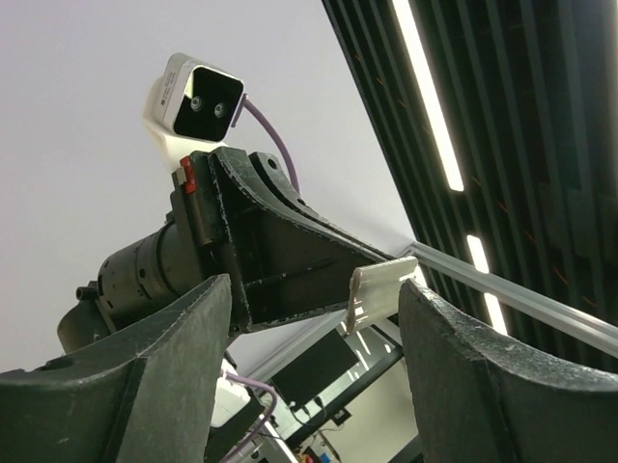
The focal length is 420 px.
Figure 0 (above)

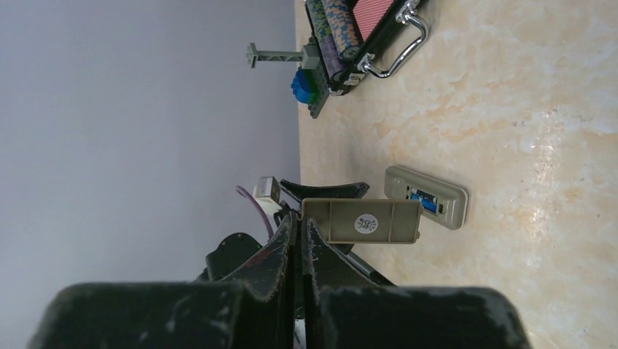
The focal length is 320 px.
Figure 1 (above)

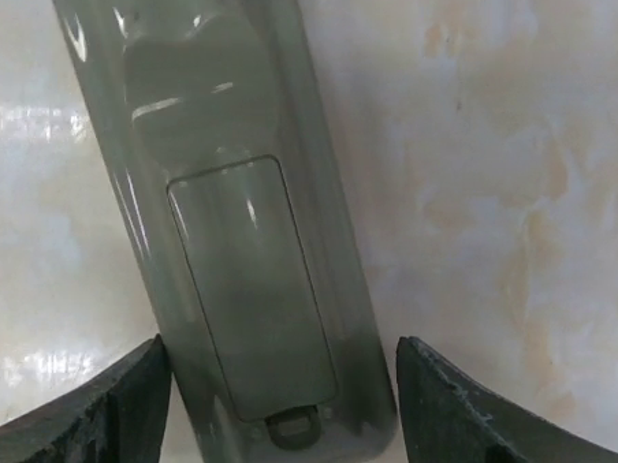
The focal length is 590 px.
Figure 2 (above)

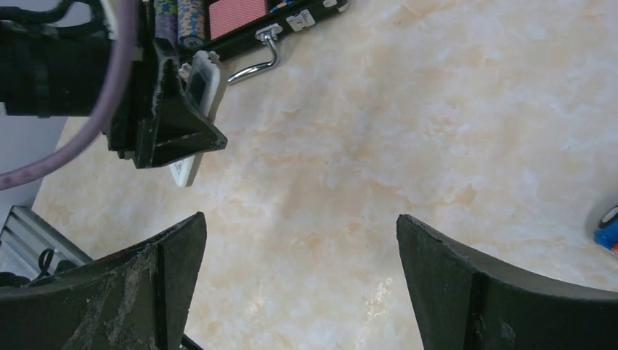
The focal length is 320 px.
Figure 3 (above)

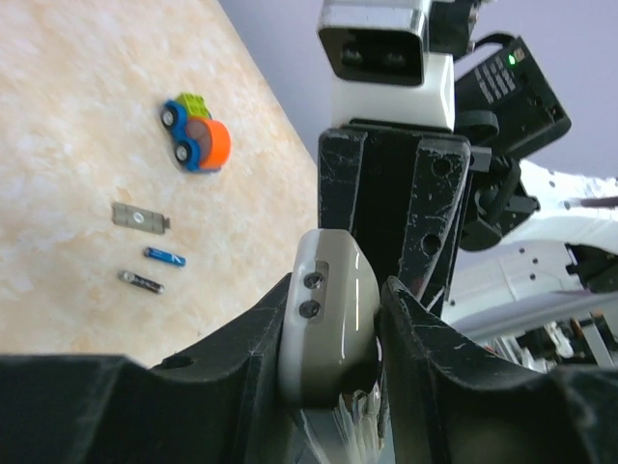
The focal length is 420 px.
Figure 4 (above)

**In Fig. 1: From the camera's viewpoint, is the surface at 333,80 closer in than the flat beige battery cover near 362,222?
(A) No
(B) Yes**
A

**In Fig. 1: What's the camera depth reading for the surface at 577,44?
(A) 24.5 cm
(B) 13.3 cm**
A

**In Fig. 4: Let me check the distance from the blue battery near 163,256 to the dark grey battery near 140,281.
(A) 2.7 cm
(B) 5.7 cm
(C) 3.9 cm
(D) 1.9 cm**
C

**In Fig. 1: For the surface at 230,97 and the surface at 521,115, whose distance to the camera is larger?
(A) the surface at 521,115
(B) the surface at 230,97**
B

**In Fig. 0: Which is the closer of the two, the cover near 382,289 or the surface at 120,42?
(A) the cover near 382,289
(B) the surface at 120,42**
A

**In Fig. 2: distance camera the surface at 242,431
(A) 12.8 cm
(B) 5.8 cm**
A

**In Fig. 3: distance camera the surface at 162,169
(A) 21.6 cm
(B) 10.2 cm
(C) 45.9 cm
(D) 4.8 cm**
C

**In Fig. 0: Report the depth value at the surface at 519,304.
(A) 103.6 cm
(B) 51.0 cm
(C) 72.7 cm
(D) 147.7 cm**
C

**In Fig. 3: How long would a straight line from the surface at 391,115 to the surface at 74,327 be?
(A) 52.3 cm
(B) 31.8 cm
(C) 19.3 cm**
B

